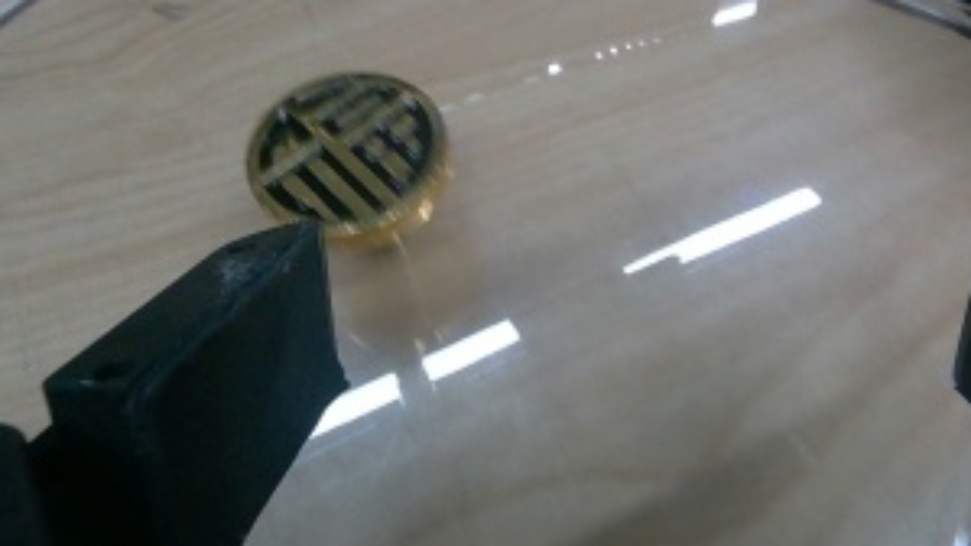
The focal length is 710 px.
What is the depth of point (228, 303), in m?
0.071
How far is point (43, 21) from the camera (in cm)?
17.5
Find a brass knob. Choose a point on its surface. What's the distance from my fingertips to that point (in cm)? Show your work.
Where the fingertips would meet: at (641, 278), depth ≈ 11.4 cm
Brass knob: at (352, 154), depth ≈ 11.6 cm
Forward = object depth - fingertip depth = 11.6 - 11.4 = 0.2 cm
Right of the fingertips ≈ -4.7 cm
Down from the fingertips ≈ -2.0 cm
Straight-line distance = √(forward² + right² + down²) = √(0.2² + (-4.7)² + (-2.0)²) = 5.1 cm
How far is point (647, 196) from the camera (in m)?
0.152
